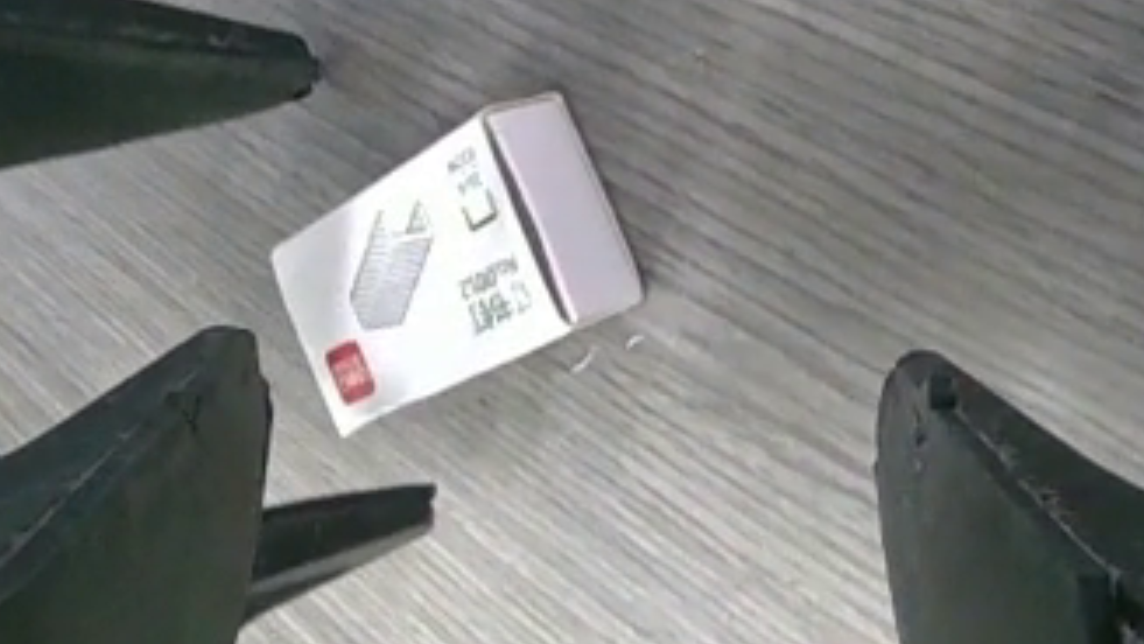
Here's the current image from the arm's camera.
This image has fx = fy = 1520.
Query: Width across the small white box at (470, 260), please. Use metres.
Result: 0.030
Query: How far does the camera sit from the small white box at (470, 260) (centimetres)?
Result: 20.1
